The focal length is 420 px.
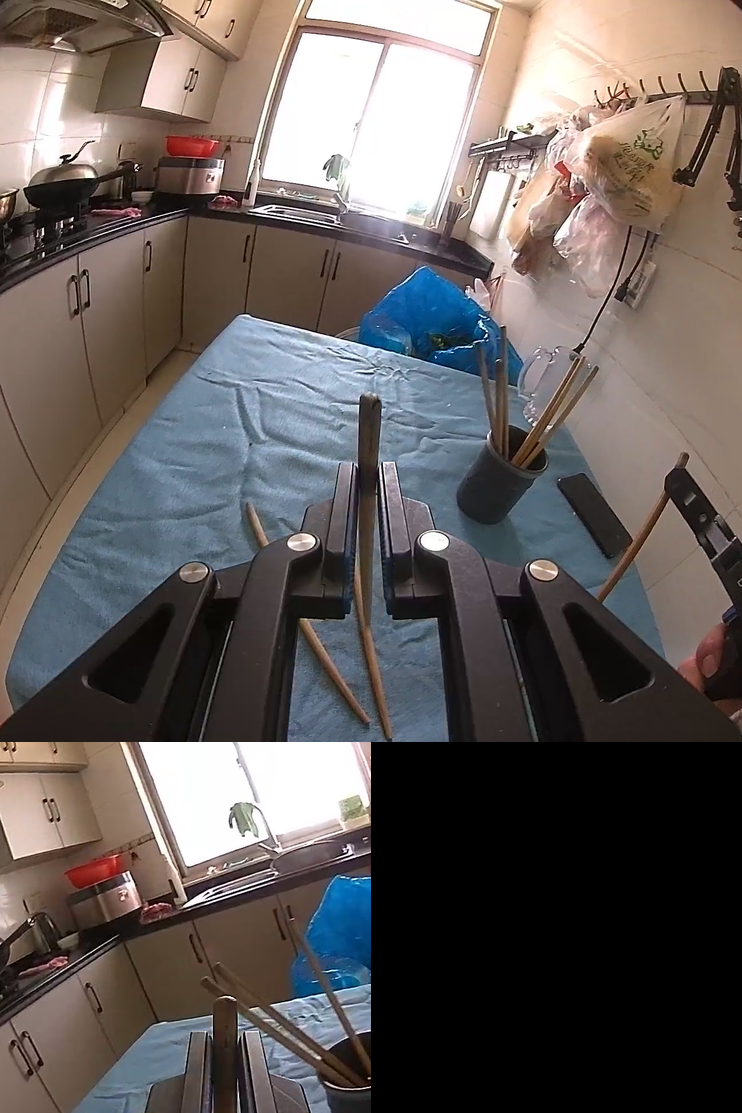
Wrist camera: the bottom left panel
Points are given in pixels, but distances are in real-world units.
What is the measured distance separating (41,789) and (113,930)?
0.84 meters

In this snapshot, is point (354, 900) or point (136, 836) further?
point (136, 836)

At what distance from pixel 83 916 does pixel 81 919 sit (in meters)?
0.02

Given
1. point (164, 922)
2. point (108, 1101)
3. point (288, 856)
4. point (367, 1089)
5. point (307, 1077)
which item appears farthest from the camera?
point (164, 922)

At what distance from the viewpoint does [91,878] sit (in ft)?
7.21

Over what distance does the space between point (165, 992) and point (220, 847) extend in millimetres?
890

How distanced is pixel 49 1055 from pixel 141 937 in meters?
0.71

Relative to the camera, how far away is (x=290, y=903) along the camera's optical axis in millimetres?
1569

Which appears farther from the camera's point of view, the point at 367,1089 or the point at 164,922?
the point at 164,922

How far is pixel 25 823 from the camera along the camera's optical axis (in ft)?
6.06

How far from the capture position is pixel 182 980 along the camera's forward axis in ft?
6.05

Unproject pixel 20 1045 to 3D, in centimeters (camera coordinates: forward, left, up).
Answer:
(122.7, 52.7, -36.8)

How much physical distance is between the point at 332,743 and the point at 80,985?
1.65m

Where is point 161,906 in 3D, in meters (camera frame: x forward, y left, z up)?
(2.129, 0.120, 0.105)

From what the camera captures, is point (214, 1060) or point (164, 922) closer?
point (214, 1060)

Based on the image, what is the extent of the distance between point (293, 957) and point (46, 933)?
1184mm

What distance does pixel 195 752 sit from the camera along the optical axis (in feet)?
7.19

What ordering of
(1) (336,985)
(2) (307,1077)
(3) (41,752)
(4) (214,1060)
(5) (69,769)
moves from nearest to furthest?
1. (4) (214,1060)
2. (2) (307,1077)
3. (1) (336,985)
4. (3) (41,752)
5. (5) (69,769)

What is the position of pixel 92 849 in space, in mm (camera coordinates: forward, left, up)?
(2457, 556, 464)

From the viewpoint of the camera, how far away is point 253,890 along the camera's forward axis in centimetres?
160.9

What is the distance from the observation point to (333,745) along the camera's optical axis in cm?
189.5

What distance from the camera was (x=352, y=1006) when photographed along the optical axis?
580 millimetres

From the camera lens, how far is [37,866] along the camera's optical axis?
2.27 meters
